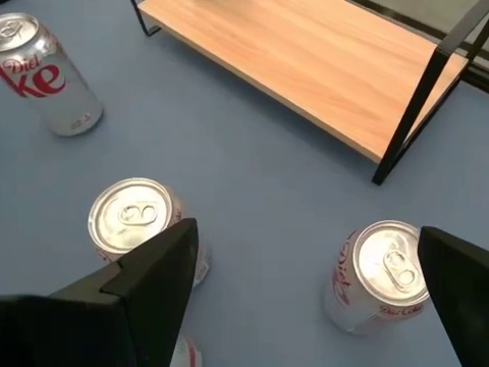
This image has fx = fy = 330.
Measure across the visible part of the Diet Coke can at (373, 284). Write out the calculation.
True size ≈ 7.3 cm
Edges: (365, 227), (380, 329)
Apparent size = √((380 - 365)² + (329 - 227)²) = 103 px
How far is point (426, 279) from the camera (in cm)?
10.0
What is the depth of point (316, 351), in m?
0.28
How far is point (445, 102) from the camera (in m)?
0.44
